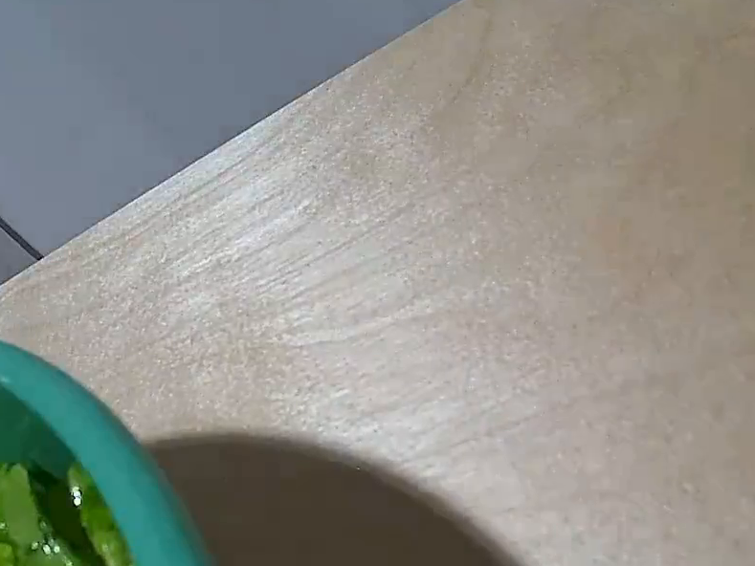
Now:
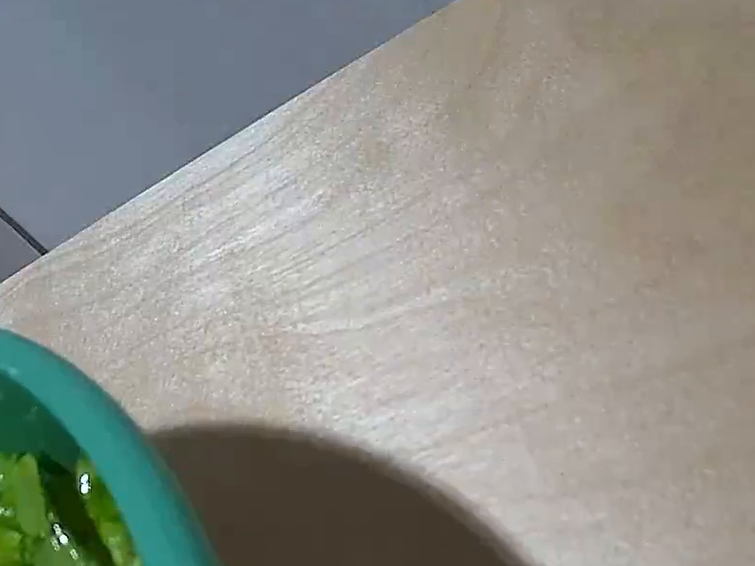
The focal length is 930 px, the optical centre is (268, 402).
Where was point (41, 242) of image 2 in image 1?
[34, 248]
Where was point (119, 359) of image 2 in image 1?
[106, 369]
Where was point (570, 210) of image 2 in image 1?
[553, 223]
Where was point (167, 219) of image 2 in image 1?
[155, 229]
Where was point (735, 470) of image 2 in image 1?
[713, 484]
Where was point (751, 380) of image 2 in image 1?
[730, 394]
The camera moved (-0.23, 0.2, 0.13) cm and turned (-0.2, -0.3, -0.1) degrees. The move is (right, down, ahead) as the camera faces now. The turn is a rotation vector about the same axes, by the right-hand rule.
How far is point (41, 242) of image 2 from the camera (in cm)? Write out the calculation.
In image 1: (34, 248)
Lens distortion: small
Corrected for the turn = (34, 248) rotated by (0.2, 0.3, 0.1) degrees = (39, 244)
Disparity in x = 39 - 41 = -2 px, too small to triangulate
Depth: about 168.1 cm
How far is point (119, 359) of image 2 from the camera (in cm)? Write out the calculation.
In image 1: (106, 369)
Lens distortion: small
Corrected for the turn = (106, 369) rotated by (0.2, 0.3, 0.1) degrees = (111, 366)
Disparity in x = 111 - 119 = -8 px, too small to triangulate
Depth: about 25.2 cm
